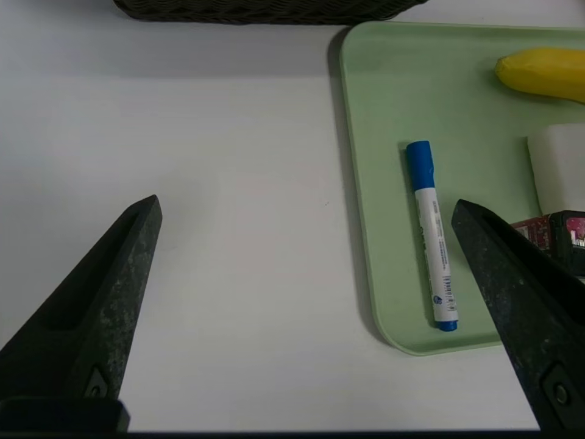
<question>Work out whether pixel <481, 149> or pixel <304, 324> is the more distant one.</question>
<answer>pixel <481, 149></answer>
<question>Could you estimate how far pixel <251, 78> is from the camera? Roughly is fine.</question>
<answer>312 mm</answer>
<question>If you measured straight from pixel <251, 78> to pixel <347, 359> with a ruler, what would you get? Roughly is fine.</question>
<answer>226 mm</answer>
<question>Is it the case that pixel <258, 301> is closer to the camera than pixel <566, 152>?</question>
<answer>yes</answer>
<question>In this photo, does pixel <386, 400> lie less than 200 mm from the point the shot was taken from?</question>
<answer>no</answer>
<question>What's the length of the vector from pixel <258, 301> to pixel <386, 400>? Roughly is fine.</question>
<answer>116 mm</answer>
